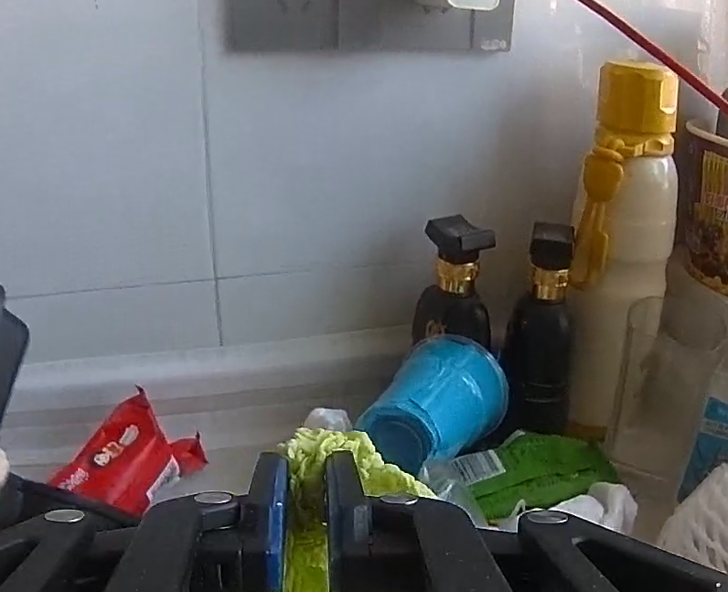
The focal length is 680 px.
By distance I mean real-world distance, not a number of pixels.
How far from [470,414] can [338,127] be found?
0.630 ft

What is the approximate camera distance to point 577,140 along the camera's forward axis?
0.463 meters

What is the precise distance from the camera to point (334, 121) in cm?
41.5

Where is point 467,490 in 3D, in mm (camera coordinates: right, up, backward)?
(60, -109, -371)

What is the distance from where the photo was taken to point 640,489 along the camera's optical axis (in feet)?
1.366

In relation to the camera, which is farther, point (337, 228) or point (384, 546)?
point (337, 228)

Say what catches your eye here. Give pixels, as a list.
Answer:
- cabbage leaf [310, 571]

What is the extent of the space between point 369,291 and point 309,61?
0.530ft

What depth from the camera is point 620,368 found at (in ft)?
1.401

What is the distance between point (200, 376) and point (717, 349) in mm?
347

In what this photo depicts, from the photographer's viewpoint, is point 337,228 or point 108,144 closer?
point 108,144

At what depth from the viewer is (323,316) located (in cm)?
46.9

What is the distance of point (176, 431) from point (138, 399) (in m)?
0.079

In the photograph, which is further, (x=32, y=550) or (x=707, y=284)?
(x=707, y=284)

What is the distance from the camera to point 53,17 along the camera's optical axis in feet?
1.125

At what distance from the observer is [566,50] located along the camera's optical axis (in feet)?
1.419

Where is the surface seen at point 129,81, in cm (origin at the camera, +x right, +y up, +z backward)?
(-13.7, 12.8, -37.2)

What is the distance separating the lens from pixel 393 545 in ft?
0.300
